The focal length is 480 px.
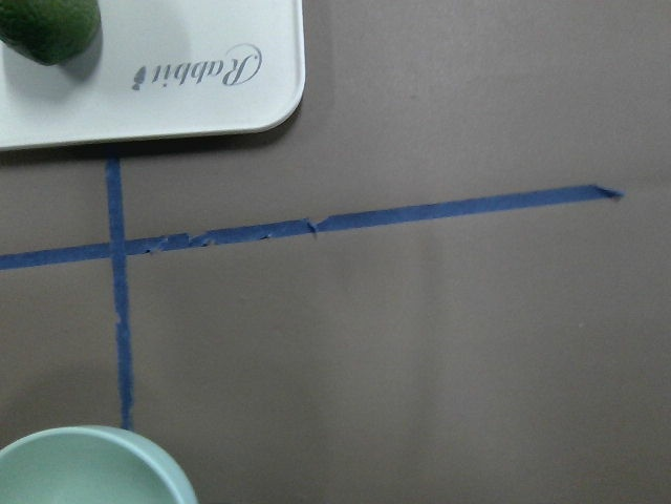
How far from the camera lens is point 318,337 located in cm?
30.6

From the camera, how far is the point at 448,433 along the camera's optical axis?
11.70 inches

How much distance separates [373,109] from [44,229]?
0.23 metres

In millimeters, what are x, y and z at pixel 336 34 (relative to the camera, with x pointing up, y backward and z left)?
(144, -323, 1)

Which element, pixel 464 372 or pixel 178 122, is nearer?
pixel 464 372

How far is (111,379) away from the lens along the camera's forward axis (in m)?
0.31

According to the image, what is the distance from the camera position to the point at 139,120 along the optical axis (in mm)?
323

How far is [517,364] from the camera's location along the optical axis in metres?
0.30

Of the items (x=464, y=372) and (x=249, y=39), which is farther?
(x=249, y=39)

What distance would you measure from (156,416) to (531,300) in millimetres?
246

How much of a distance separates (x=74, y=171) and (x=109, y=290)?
0.275ft

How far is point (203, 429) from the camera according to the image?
1.002 ft

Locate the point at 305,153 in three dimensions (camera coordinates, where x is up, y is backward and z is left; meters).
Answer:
(0.063, -0.317, 0.020)

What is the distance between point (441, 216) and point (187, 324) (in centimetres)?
17.7

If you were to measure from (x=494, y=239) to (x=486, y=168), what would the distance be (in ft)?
0.15

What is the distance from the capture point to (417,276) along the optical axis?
30.6cm

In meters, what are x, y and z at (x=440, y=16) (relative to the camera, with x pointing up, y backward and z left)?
(0.155, -0.320, -0.069)

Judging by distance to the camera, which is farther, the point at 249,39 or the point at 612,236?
the point at 249,39

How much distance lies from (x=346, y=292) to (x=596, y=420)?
170mm

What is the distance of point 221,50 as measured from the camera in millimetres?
326

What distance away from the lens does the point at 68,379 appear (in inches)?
12.30
